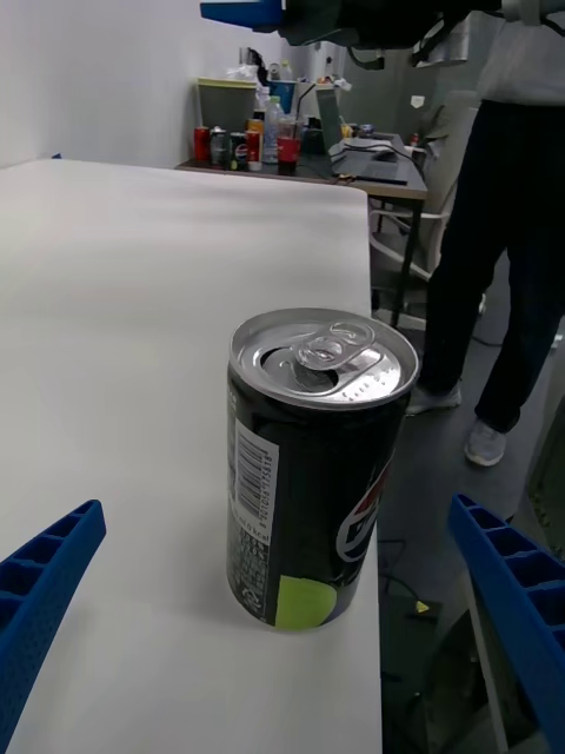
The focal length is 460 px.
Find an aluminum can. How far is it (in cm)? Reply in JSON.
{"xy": [321, 464], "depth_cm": 11.9}
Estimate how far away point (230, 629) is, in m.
0.163
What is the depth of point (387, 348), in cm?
13.6
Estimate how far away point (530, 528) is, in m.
0.357
